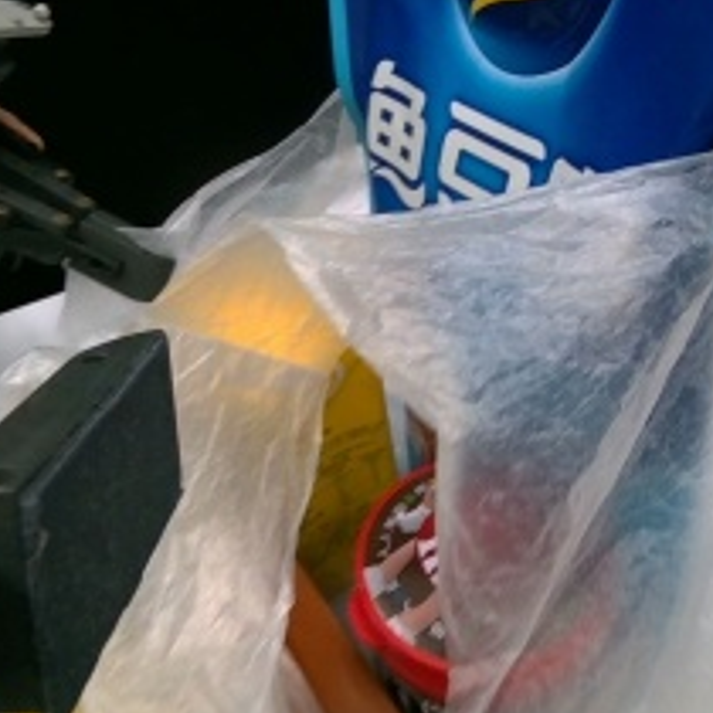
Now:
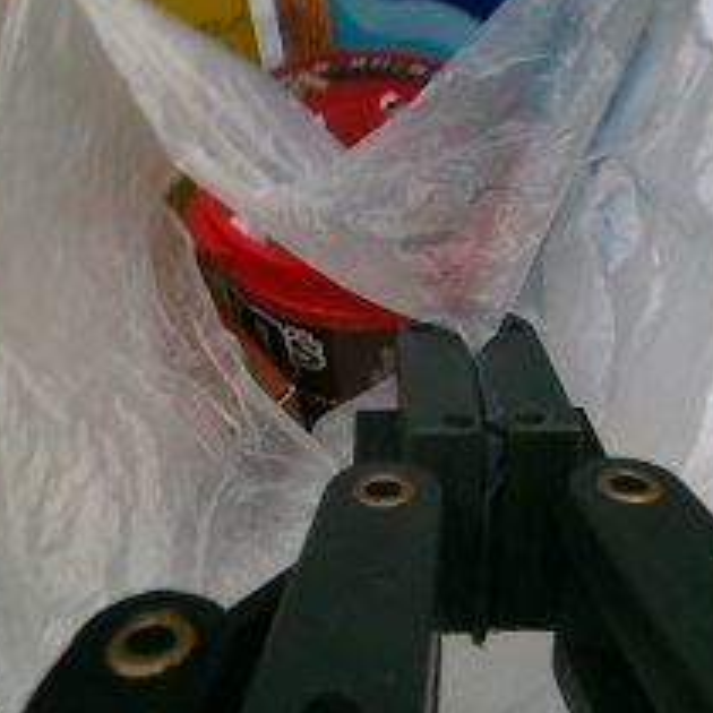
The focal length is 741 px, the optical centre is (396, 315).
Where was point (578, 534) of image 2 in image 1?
on the gripper
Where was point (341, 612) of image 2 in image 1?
on the gripper
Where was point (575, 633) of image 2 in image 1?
on the gripper
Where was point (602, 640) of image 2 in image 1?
on the gripper
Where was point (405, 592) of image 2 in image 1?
on the gripper
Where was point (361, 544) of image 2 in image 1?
on the gripper
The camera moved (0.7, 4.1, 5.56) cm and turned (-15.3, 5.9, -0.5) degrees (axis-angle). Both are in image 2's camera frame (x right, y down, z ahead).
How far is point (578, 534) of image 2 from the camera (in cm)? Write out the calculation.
Match in image 1: it moves with the camera, so can't triangulate
Estimated depth ~ 6.7 cm
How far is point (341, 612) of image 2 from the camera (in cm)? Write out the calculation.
Match in image 1: it moves with the camera, so can't triangulate
Estimated depth ~ 5.5 cm
